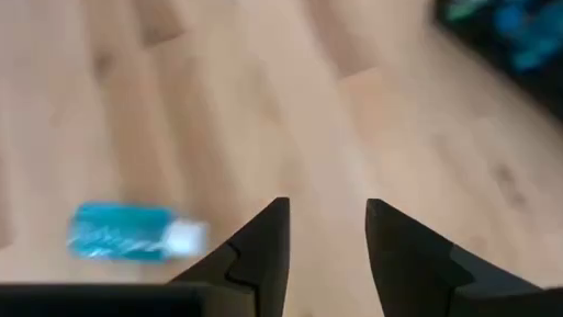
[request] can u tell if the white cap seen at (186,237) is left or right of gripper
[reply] Left.
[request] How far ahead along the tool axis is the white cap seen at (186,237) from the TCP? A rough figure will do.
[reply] 0.10 meters.
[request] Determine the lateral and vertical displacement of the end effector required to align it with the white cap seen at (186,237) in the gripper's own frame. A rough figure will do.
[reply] 0.08 meters to the left and 0.08 meters down.
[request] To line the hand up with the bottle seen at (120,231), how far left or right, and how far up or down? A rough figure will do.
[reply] 0.13 meters to the left and 0.08 meters down.
